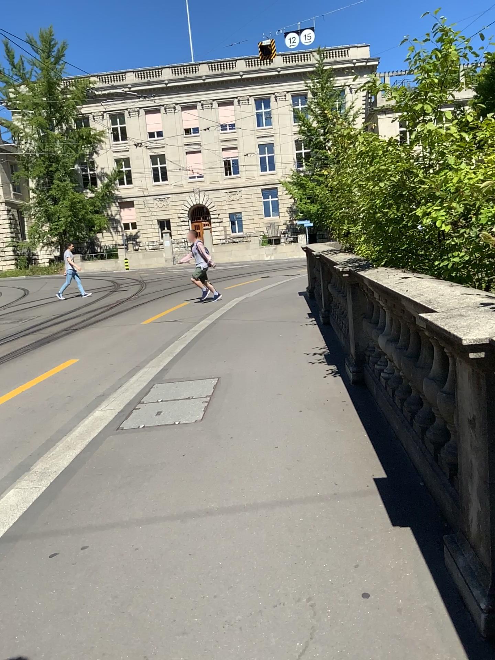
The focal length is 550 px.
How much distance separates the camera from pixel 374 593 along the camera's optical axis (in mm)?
2141

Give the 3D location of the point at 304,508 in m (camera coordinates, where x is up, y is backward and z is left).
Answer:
(-0.93, -2.85, -0.29)

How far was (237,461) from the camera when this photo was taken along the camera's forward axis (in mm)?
3547

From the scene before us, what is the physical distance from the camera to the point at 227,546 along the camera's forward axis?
2.58m

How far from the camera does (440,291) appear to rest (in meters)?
2.54

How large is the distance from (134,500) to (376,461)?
57.1 inches

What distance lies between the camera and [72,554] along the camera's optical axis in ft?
8.79

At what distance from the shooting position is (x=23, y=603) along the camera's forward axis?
235 cm

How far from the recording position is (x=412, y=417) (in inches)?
126

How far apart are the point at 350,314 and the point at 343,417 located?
1.13 meters

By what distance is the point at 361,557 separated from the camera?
2379 mm

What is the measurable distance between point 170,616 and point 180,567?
0.32 metres

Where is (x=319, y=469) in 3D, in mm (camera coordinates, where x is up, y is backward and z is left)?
(-842, -3291, -425)

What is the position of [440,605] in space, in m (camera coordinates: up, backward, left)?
(-1.03, -2.05, -0.71)

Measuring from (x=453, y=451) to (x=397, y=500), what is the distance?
0.40 metres

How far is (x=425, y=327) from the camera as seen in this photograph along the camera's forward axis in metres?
2.27

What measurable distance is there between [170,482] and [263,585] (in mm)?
1225
